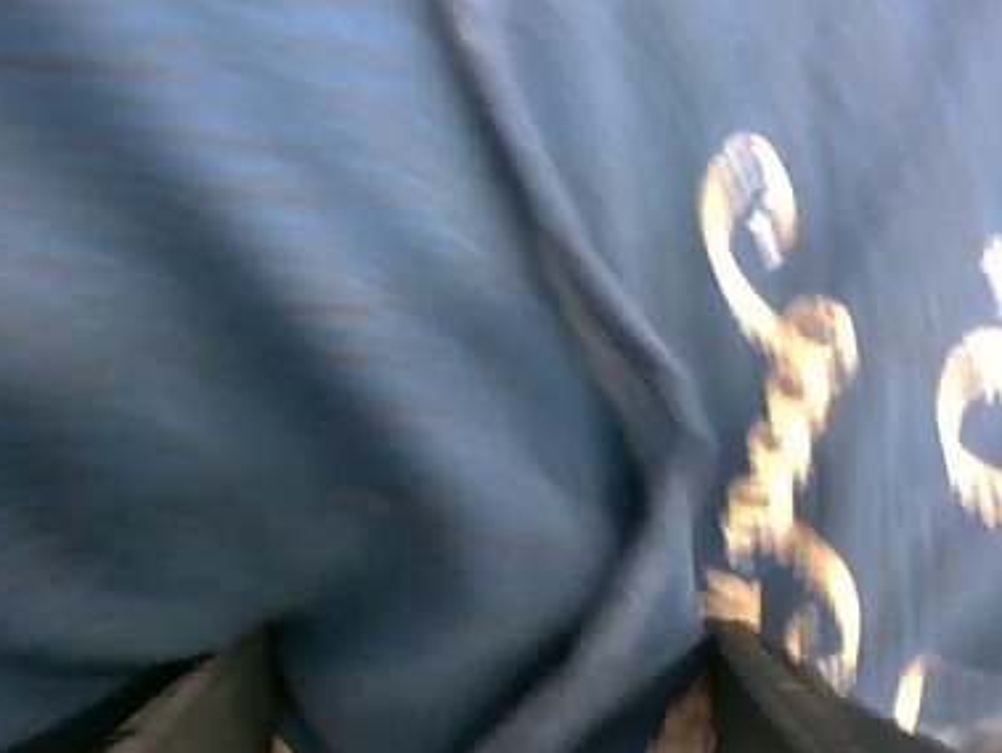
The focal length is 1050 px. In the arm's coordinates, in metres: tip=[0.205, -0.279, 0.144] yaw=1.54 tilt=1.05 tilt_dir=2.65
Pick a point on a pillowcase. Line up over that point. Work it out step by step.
Pillowcase: at (170, 269)
Going straight down, the gripper lands at: (497, 638)
Error right in the image ≈ -0.058 m
Error up in the image ≈ 0.037 m
Image right, in the arm's axes = (cos(yaw), sin(yaw)) = (cos(1.54), sin(1.54)) = (0.031, 1.000)
Image up, in the arm's axes = (-sin(yaw), cos(yaw)) = (-1.000, 0.031)
Move = error right × image right + error up × image up = -0.058 × (0.031, 1.000) + 0.037 × (-1.000, 0.031) = (-0.039, -0.057) m
New position = tip + move = (0.205, -0.279) + (-0.039, -0.057) = (0.166, -0.336) m
Length of the move = √((-0.039)² + (-0.057)²) = 0.069 m
Lined up to begin with (within 0.02 m)? 0.069 ≥ 0.02, so no
